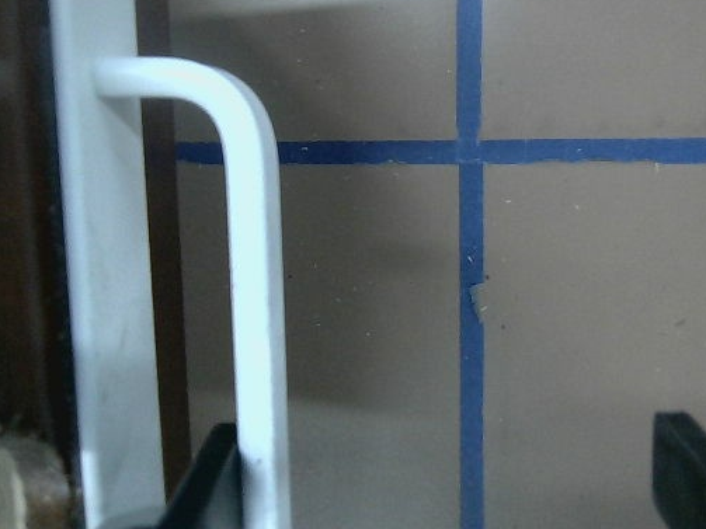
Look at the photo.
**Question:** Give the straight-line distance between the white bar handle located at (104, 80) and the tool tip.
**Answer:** 11.3 cm

